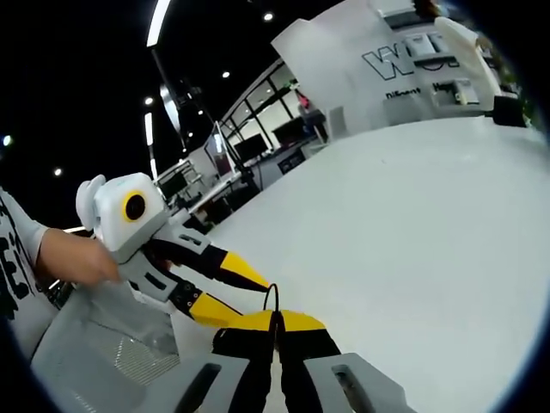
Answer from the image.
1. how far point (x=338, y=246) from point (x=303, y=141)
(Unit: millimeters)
about 2218 millimeters
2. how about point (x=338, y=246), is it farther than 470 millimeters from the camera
no
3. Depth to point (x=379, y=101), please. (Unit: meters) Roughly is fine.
about 1.61 meters
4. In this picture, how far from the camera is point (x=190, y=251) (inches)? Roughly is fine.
about 6 inches
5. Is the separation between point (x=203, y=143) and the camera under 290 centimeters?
no
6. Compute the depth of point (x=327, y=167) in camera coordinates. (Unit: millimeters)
about 602 millimeters
